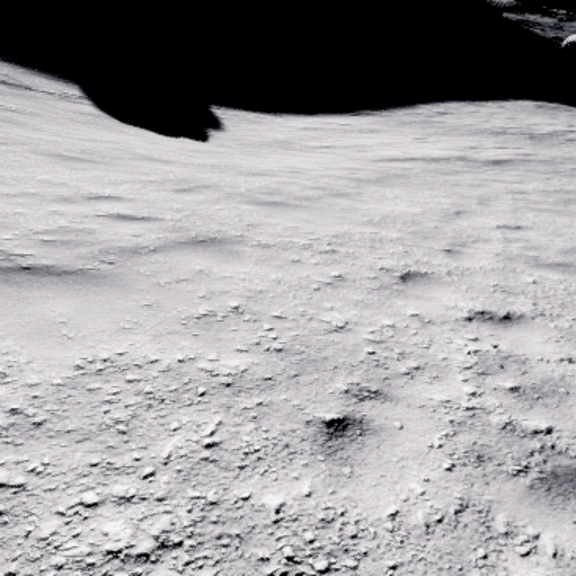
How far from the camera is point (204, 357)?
3.21 m

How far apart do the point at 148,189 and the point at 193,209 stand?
49.6 inches

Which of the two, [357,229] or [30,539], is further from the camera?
[357,229]

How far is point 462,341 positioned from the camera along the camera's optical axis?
385cm

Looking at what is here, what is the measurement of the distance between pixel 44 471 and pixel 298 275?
2.93 meters

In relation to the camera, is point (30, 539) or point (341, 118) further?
point (341, 118)

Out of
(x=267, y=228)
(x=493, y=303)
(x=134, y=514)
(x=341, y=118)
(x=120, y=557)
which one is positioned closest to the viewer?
(x=120, y=557)

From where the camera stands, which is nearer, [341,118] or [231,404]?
[231,404]

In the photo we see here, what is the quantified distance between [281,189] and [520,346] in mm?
5740

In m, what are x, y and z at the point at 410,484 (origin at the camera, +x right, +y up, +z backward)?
(0.58, -0.90, -2.37)

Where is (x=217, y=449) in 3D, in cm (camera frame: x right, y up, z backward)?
(-32, -75, -246)

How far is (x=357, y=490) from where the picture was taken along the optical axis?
2310mm

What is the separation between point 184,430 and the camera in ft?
8.38

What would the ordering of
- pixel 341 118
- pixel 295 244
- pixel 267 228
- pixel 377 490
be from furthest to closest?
pixel 341 118
pixel 267 228
pixel 295 244
pixel 377 490

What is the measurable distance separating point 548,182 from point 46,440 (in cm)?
1400

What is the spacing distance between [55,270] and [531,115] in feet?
105

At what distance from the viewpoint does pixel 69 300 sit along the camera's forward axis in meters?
3.71

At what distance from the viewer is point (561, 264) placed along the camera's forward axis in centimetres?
611

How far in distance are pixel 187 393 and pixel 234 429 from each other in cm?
39

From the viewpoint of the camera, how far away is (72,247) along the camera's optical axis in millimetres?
4707

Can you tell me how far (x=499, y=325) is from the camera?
4.20m

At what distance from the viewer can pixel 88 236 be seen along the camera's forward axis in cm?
504

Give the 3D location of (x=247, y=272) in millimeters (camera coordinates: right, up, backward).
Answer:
(-360, 162, -4681)
